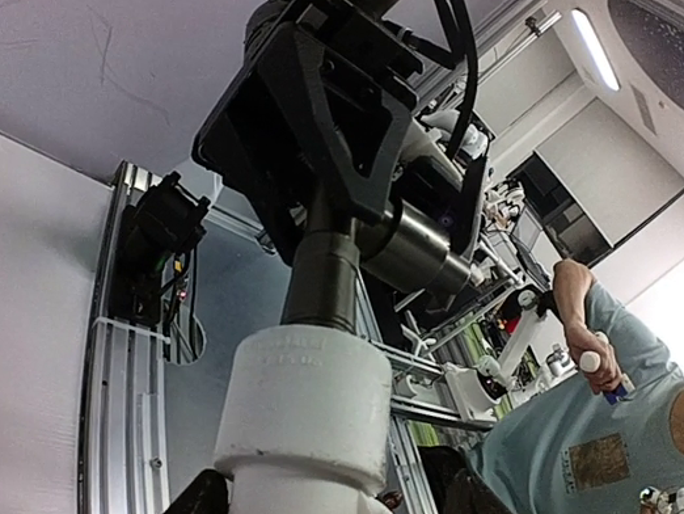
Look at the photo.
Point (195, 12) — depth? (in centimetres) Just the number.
51.5
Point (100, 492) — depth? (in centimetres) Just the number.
34.9
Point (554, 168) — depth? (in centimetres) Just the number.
508.2
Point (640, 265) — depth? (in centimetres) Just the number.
390.1
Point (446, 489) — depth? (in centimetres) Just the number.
88.2
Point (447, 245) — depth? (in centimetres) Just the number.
15.8
